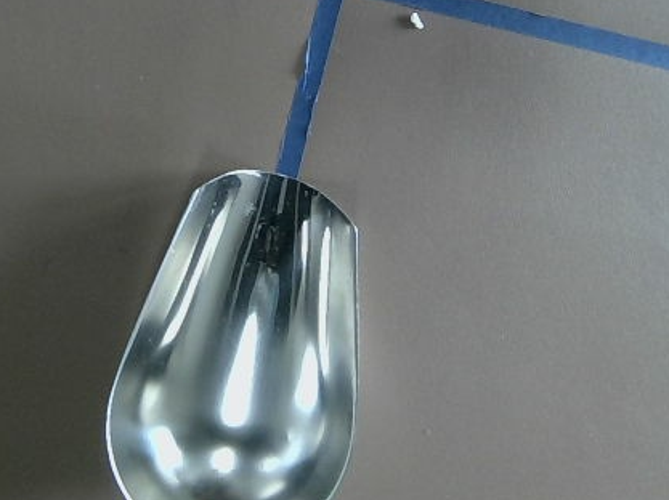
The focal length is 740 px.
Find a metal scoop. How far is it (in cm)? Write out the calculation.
Position in the image: (231, 419)
Edges: (124, 358), (355, 358)
Size in the image = 355 - 124 = 231 px
Physical size ≈ 9.7 cm
Depth = focal length × physical size / size in the image = 740 × 9.7 / 231 = 31.1 cm
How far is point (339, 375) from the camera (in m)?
0.312
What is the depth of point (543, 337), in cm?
33.3
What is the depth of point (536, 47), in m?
0.326
